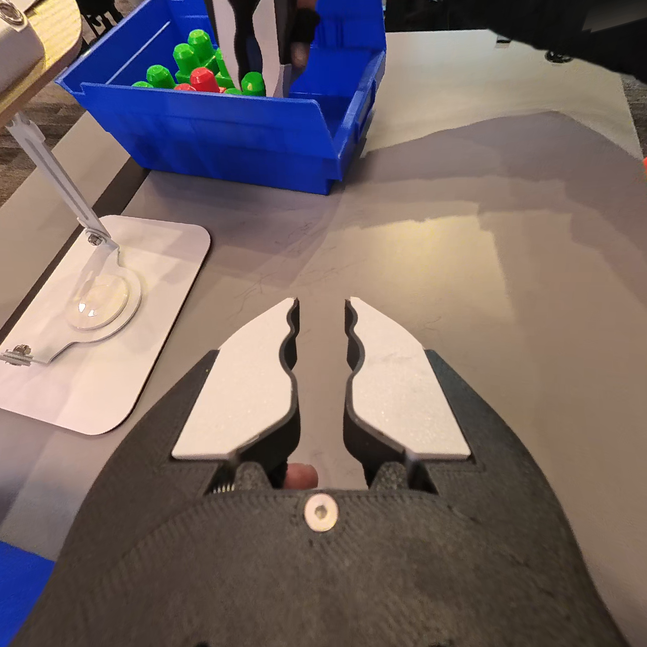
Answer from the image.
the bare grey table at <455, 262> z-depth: 25.9 centimeters
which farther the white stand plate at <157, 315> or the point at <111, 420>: the white stand plate at <157, 315>
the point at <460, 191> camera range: 29.3 centimeters
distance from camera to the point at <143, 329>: 26.1 centimeters
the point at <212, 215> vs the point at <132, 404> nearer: the point at <132, 404>
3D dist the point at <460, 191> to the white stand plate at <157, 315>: 34.0 centimeters
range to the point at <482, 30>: 41.4 centimeters
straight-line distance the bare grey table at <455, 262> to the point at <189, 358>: 26.4 centimeters
